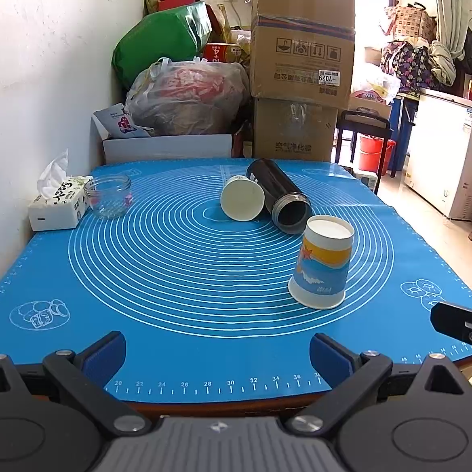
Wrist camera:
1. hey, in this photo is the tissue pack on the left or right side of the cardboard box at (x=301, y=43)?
left
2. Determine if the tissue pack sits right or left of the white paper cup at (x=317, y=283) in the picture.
left
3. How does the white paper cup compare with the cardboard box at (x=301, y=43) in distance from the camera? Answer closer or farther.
closer
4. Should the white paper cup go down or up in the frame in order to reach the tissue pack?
up
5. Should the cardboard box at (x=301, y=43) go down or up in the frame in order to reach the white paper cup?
down
